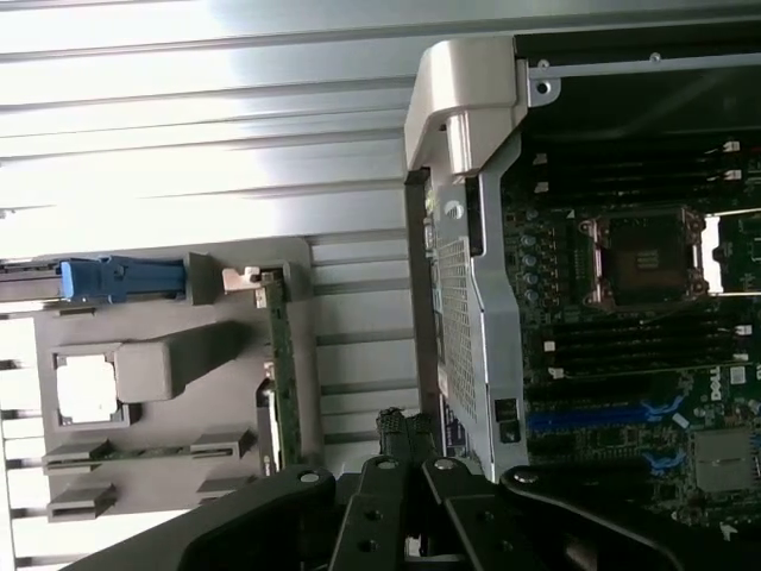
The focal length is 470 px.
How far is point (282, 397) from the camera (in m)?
0.298
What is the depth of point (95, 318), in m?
0.361
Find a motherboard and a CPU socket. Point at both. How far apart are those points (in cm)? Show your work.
Motherboard: at (633, 237), depth ≈ 35.4 cm
CPU socket: at (646, 267), depth ≈ 35.5 cm
Gap across the image ≈ 2.5 cm
Depth gap = 35.5 - 35.4 = 0.1 cm
Distance = √(gap across the image² + depth gap²) = √(2.5² + 0.1²) = 2.5 cm
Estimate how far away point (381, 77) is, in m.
0.365
